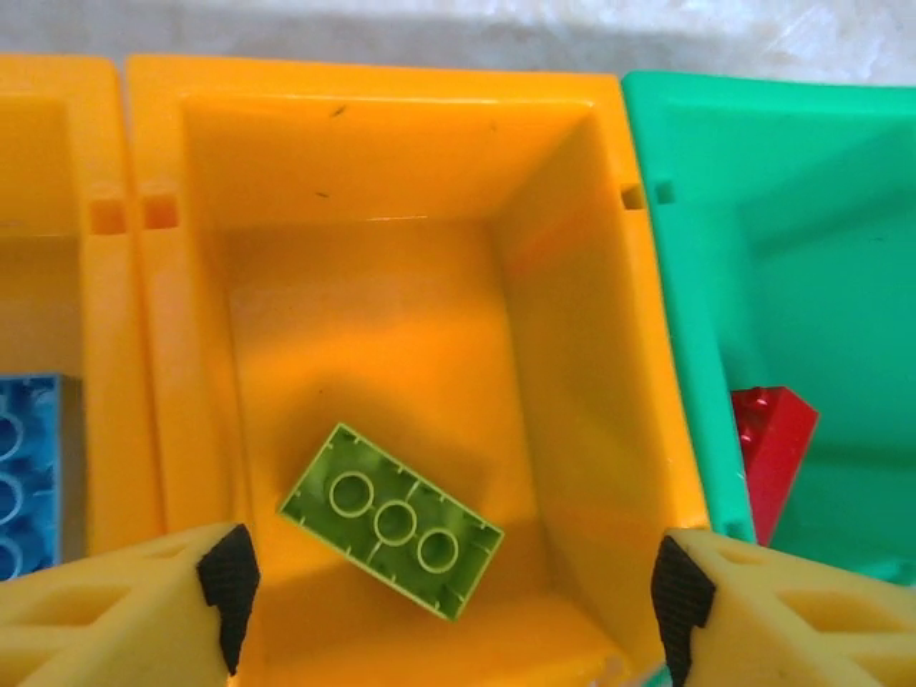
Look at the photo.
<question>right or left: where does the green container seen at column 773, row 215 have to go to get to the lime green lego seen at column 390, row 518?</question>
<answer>left</answer>
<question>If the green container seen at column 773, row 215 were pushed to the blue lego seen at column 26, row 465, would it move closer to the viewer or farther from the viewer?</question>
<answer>closer</answer>
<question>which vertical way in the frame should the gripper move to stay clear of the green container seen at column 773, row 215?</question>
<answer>down</answer>
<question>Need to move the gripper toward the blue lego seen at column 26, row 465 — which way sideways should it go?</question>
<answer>left</answer>
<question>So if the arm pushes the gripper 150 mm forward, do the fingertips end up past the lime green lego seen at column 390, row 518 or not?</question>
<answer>Yes.</answer>
